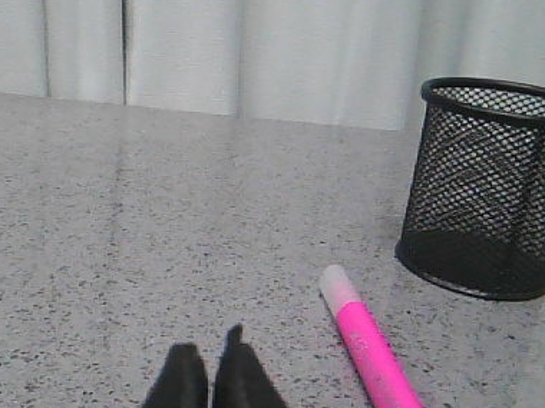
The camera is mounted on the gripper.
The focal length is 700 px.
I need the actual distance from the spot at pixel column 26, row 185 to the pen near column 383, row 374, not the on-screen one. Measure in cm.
26.8 cm
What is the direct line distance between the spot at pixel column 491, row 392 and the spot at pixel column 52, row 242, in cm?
22.4 cm
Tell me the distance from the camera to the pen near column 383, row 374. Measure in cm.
27.3 cm
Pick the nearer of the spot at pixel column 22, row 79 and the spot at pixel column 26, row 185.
The spot at pixel column 26, row 185
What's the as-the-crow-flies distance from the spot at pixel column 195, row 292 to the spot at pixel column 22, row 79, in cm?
38.5 cm
